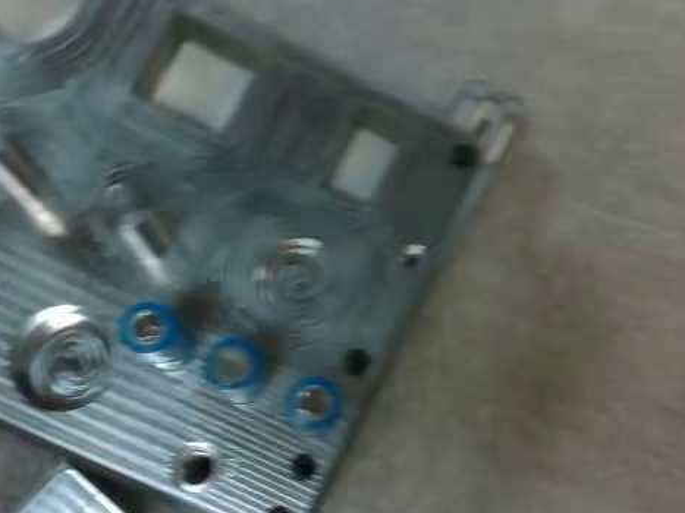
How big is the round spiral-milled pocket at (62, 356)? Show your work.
Actual size ≈ 3.9 cm
Opposite edges: (62, 307), (62, 409)
Size in the image = 409 − 307 = 102 px
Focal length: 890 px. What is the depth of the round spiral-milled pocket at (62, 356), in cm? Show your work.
Depth = focal length × actual size ÷ size in the image = 890 × 3.9 ÷ 102 = 34.0 cm
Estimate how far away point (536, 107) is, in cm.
43.4
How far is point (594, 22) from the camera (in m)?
0.442
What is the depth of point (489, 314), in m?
0.418
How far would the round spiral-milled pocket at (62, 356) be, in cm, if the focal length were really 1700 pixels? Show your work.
Depth = focal length × actual size ÷ size in the image = 1700 × 3.9 ÷ 102 = 65.0 cm
